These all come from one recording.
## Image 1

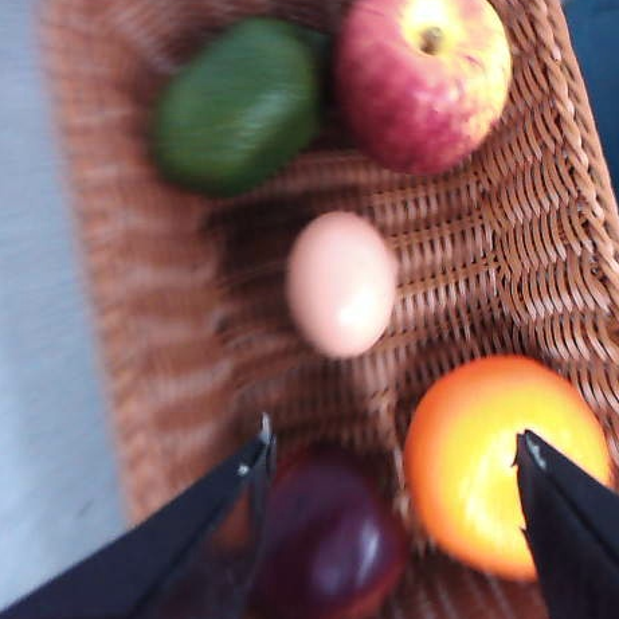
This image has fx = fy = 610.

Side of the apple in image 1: right.
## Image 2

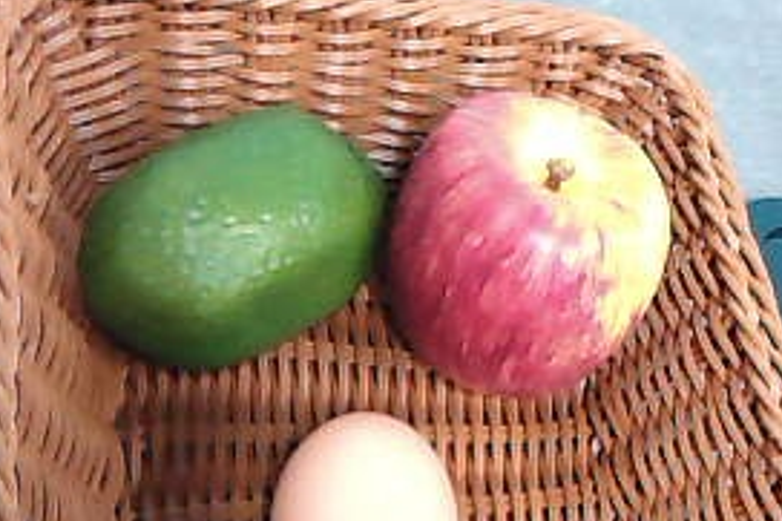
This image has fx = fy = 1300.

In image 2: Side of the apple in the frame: right.
